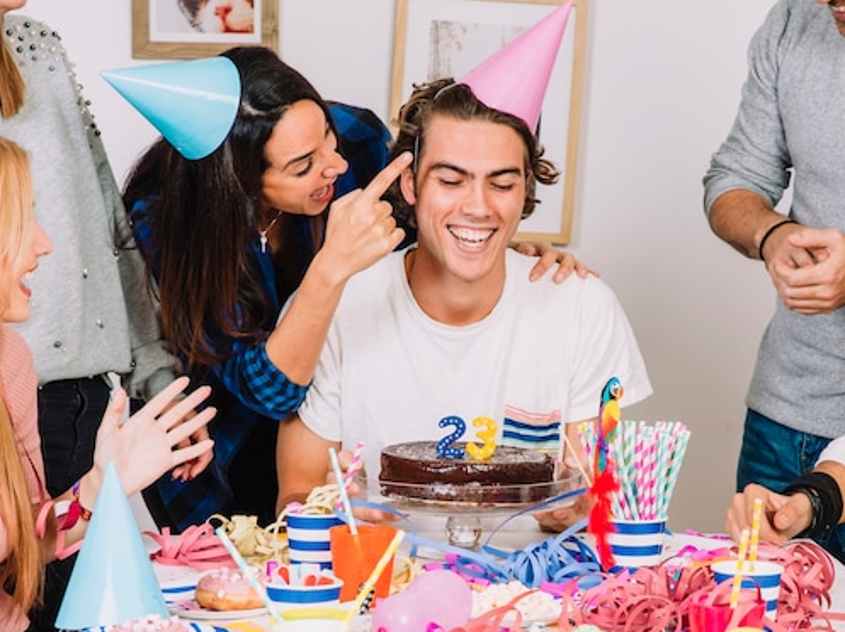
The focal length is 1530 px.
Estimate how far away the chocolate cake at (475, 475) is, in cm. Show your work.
Edges: (379, 469), (555, 480)
Actual span ≈ 22.2 cm
Span in pixels = √((555 − 379)² + (480 − 469)²) = 176 px
Depth = focal length × actual span ÷ span in pixels = 1530 × 22.2 ÷ 176 = 193.0 cm
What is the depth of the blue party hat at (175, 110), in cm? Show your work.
Edges: (102, 78), (240, 78)
Actual span ≈ 21.7 cm
Span in pixels = 240 − 102 = 138 px
Depth = focal length × actual span ÷ span in pixels = 1530 × 21.7 ÷ 138 = 240.6 cm
